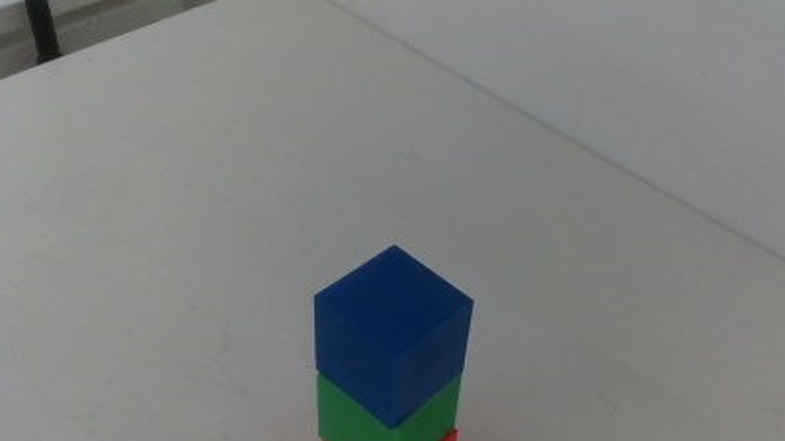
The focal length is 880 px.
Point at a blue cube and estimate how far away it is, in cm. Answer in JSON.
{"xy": [391, 311], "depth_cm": 37.9}
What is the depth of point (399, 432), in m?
0.40
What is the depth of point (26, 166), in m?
0.65
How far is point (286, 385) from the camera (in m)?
0.54
